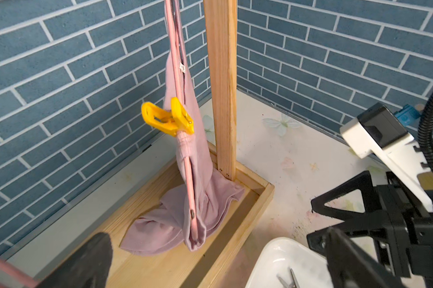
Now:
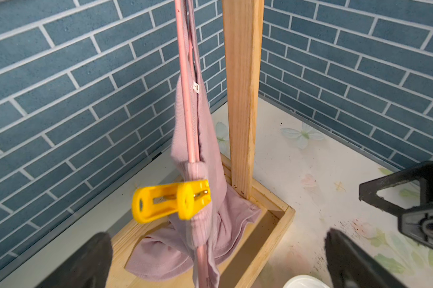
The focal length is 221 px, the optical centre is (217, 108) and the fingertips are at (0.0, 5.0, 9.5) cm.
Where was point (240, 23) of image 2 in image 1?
[218, 14]
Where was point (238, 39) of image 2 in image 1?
[217, 28]
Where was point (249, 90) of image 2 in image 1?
[228, 73]
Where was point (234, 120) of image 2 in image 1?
[216, 102]
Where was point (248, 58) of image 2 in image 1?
[226, 43]
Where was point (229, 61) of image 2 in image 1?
[211, 49]
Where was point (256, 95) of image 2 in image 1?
[233, 77]
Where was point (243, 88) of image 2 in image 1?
[224, 72]
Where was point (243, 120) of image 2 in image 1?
[224, 101]
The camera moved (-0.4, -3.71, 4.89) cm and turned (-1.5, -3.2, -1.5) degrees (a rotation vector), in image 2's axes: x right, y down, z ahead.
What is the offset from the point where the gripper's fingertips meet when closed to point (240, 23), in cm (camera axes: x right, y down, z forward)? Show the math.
Same point in image 1: (218, 14)
Lens distortion: small, but non-square pixels can throw off triangulation
Estimated depth ≈ 23.3 cm
Right of the camera ≈ 2.5 cm
Down from the camera ≈ -8.5 cm
From the fingertips = (right, down, depth) − fingertips = (2.5, -8.5, 23.3) − (0.0, 5.0, 9.5) = (2.5, -13.5, 13.8) cm
Between the fingers? no
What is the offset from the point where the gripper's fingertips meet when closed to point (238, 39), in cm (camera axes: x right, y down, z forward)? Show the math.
Same point in image 1: (217, 28)
Lens distortion: small, but non-square pixels can throw off triangulation
Estimated depth ≈ 24.7 cm
Right of the camera ≈ 2.4 cm
Down from the camera ≈ -7.2 cm
From the fingertips = (right, down, depth) − fingertips = (2.4, -7.2, 24.7) − (0.0, 5.0, 9.5) = (2.4, -12.2, 15.2) cm
Between the fingers? no
